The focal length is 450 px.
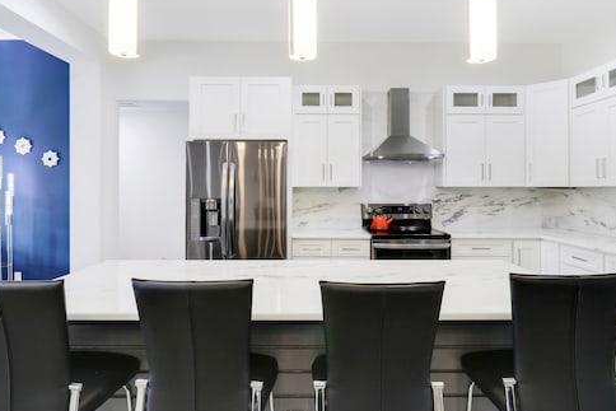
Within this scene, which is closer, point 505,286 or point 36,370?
point 36,370

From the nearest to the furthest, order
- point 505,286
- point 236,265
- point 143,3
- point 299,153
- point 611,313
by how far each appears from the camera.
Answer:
1. point 611,313
2. point 505,286
3. point 236,265
4. point 143,3
5. point 299,153

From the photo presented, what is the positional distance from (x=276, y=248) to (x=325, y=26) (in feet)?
6.99

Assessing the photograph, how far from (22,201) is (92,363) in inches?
156

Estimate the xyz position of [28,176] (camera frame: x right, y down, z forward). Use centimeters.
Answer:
(-304, -32, 491)

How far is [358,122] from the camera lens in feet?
14.6

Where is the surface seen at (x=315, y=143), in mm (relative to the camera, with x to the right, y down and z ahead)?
(70, -620, 4449)

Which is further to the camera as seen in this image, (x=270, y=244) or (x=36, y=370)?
(x=270, y=244)

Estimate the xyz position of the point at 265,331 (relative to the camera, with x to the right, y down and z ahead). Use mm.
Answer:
(-176, 521, 1884)

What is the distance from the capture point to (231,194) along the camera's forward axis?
13.1ft

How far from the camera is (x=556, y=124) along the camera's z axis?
4.18 meters

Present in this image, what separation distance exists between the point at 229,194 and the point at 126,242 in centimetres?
333

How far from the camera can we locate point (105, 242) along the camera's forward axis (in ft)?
15.2

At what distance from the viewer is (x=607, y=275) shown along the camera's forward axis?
1.45 m

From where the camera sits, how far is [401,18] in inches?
158

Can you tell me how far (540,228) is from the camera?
4.80 m

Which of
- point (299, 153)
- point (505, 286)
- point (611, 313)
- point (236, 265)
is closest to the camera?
point (611, 313)

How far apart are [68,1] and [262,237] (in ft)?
8.32

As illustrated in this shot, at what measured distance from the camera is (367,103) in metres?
4.76

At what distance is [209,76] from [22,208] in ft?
8.38

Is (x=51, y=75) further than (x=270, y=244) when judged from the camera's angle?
Yes

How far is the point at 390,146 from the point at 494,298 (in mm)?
2761

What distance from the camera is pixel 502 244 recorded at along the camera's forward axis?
4.21 m
